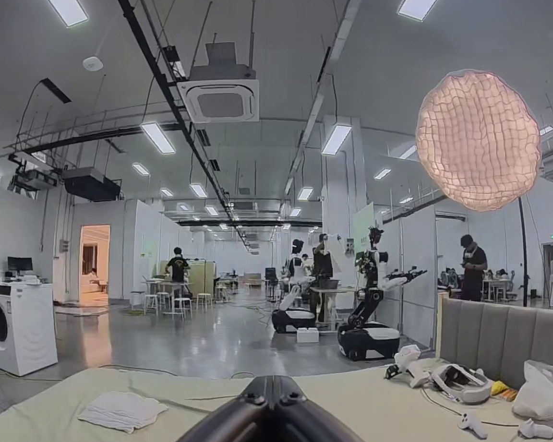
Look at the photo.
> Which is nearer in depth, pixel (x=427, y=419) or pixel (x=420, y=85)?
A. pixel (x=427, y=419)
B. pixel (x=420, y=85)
A
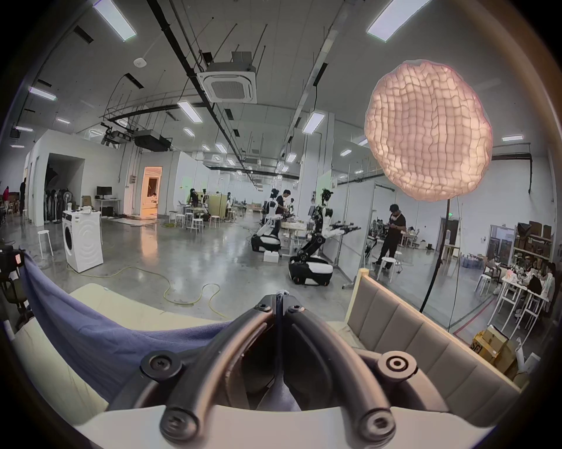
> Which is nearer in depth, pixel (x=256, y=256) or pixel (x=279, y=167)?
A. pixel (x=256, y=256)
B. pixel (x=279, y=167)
A
